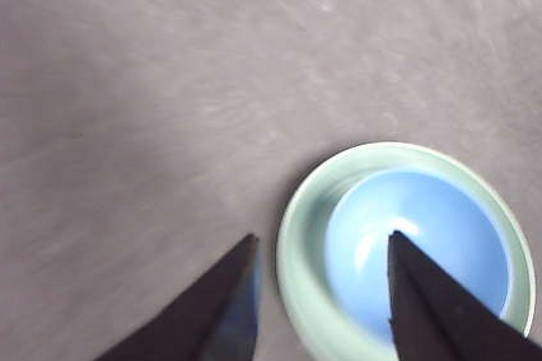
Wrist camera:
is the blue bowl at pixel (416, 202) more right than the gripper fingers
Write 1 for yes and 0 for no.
1
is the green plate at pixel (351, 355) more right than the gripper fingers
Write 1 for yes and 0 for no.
1
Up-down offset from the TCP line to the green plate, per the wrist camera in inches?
9.2 inches down
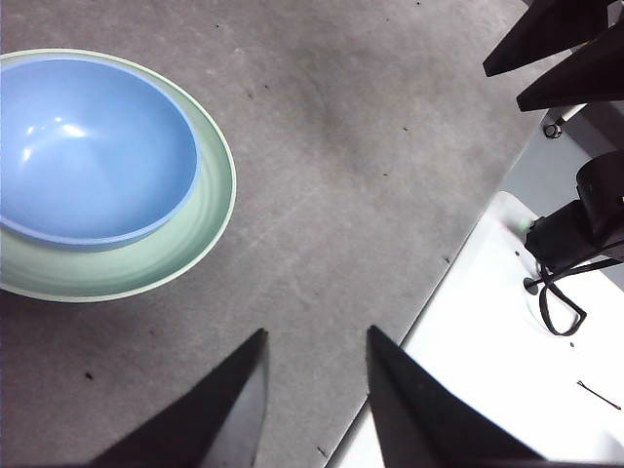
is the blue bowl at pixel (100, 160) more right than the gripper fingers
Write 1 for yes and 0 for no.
0
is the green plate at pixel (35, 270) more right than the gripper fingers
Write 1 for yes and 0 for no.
0
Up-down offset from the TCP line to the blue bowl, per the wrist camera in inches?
0.5 inches up
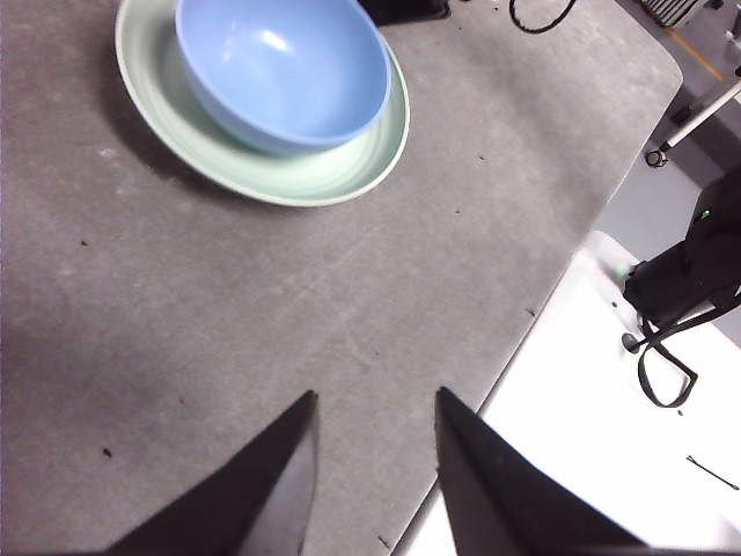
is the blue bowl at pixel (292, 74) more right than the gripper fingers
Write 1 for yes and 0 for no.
0
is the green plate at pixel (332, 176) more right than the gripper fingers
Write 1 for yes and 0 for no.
0
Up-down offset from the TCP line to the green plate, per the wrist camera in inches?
0.1 inches up
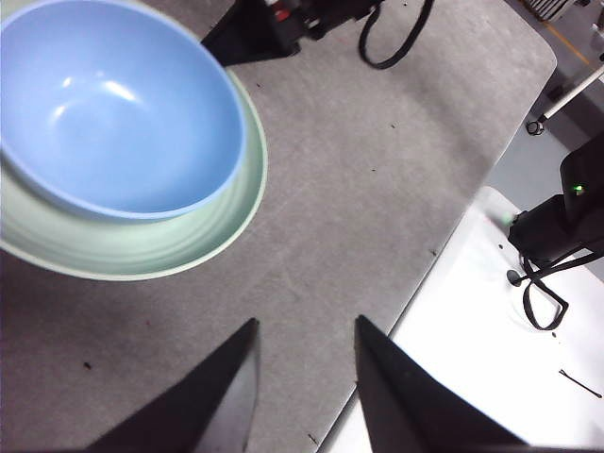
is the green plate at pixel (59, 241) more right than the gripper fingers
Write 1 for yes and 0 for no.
0
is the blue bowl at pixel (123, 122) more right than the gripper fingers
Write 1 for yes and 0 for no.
0
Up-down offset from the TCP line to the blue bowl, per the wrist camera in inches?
1.4 inches up
